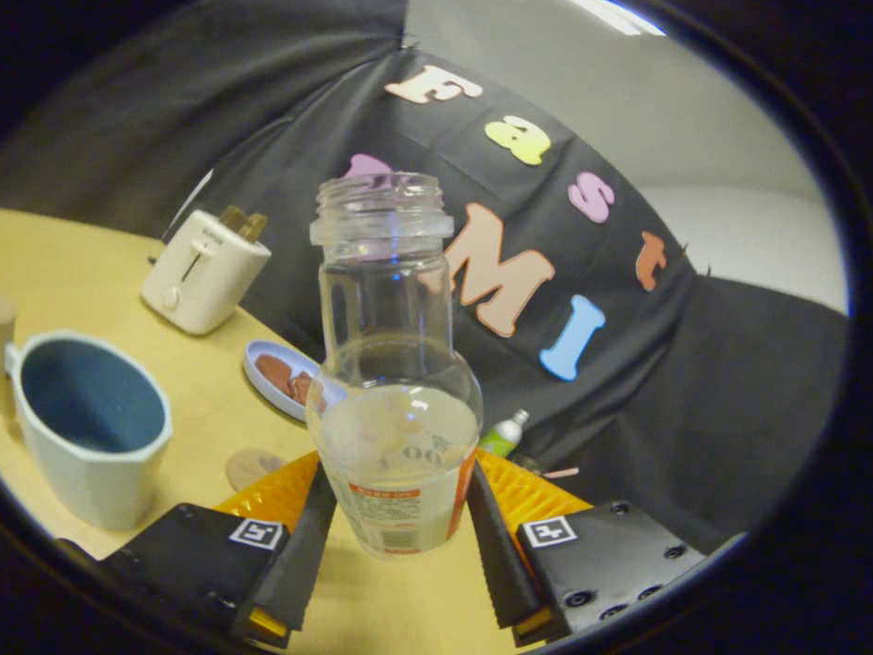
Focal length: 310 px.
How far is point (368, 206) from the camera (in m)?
0.076
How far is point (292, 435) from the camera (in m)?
0.294
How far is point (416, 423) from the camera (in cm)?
8.6
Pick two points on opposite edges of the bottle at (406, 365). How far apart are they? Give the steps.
Physical size ~ 4.8 cm
Edges: (321, 365), (467, 365)
Apparent size = 467 - 321 = 146 px
